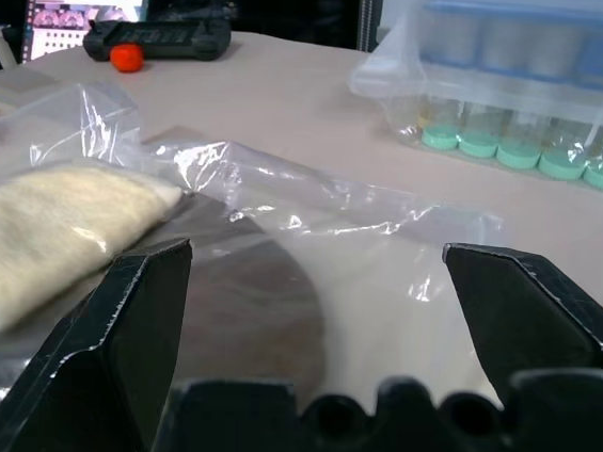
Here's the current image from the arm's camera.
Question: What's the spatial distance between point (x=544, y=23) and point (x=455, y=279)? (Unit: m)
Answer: Going straight from point (x=544, y=23) to point (x=455, y=279) covers 0.296 m.

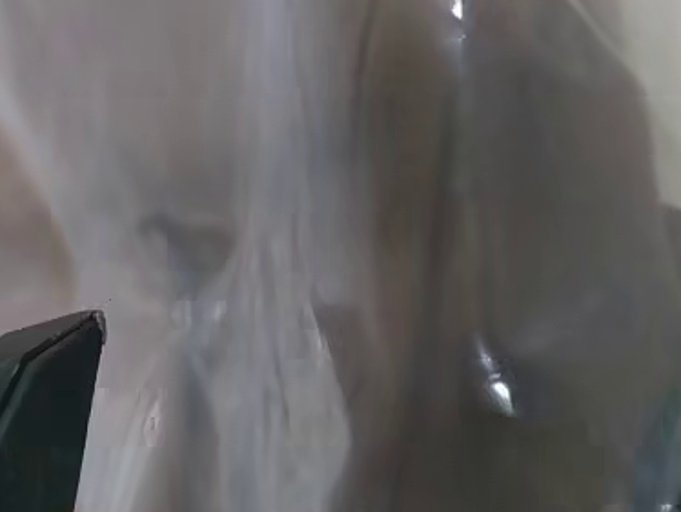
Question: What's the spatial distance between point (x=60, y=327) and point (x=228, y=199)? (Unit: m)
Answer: Going straight from point (x=60, y=327) to point (x=228, y=199) covers 0.037 m.

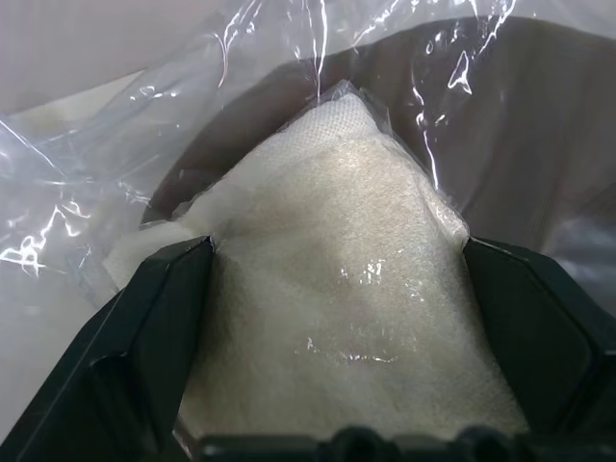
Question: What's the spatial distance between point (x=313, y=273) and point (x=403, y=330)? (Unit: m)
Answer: Going straight from point (x=313, y=273) to point (x=403, y=330) covers 0.023 m.

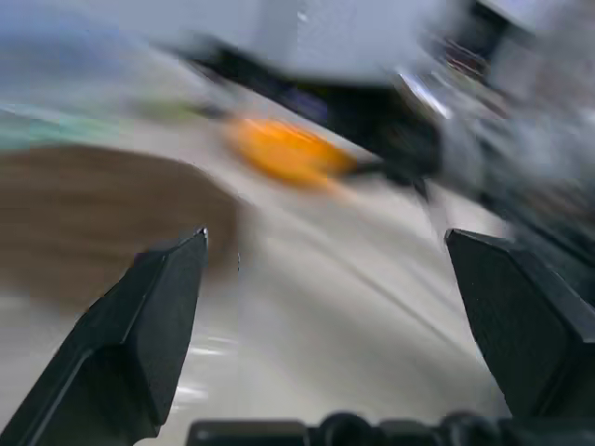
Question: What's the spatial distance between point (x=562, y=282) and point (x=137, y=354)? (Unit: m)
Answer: Going straight from point (x=562, y=282) to point (x=137, y=354) covers 0.079 m.

